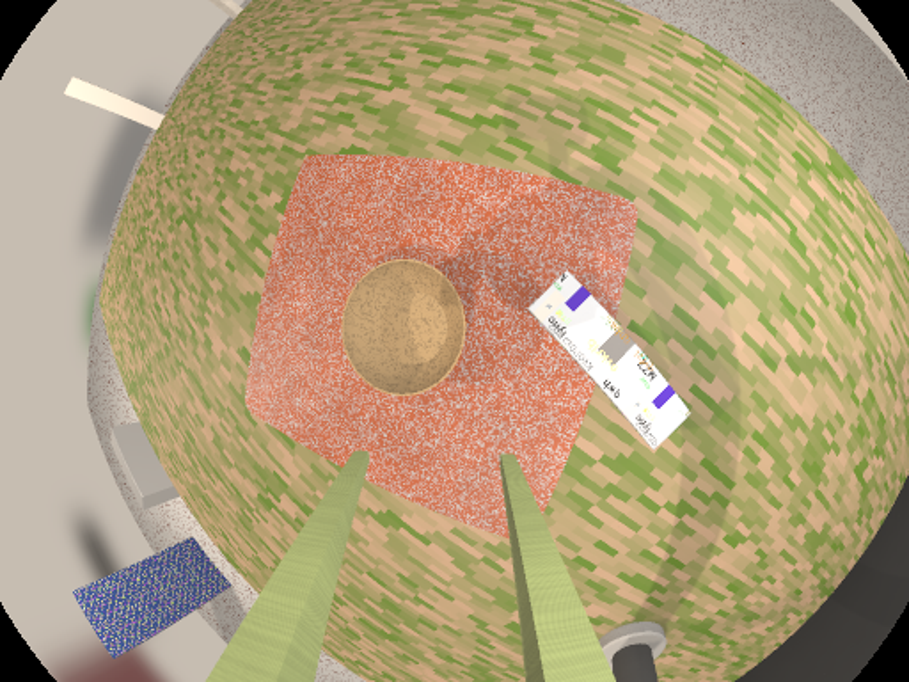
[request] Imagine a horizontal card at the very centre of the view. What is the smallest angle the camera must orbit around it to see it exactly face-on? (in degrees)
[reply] approximately 15°
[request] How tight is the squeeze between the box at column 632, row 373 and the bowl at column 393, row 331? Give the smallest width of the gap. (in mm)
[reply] approximately 48 mm
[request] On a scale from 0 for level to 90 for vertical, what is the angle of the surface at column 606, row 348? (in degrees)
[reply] approximately 0°
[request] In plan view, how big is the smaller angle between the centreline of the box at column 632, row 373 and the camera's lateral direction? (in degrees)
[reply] approximately 46°
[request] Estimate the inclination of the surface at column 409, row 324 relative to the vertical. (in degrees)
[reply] approximately 90°
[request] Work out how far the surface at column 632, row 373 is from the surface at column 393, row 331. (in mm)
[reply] approximately 207 mm
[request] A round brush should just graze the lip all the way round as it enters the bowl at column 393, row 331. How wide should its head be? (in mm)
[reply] approximately 110 mm
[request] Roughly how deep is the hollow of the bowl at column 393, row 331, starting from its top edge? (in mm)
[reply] approximately 30 mm
